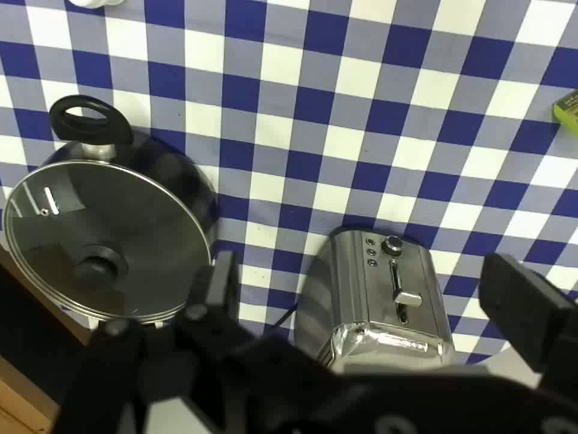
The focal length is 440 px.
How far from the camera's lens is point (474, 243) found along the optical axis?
2.074 ft

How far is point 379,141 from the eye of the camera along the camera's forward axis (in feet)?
1.794

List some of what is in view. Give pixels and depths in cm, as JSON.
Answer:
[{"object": "round dial", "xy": [392, 245], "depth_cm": 57.9}]

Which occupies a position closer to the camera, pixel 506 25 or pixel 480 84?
pixel 506 25

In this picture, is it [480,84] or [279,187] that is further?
[279,187]

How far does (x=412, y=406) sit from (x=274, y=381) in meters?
0.026

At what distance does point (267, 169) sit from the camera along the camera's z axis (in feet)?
1.890

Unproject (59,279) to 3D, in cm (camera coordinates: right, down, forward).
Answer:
(-30.5, 8.4, 57.8)

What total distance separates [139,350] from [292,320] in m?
0.655

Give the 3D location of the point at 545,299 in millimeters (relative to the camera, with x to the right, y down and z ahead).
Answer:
(74, 24, 130)

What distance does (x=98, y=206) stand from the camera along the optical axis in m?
0.508

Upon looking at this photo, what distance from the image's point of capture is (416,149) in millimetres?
550

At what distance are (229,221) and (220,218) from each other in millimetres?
13

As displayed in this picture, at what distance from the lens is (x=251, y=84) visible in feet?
1.672

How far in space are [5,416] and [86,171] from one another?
0.750m

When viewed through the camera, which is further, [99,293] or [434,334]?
[99,293]

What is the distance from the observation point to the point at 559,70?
1.603ft

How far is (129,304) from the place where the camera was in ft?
1.981
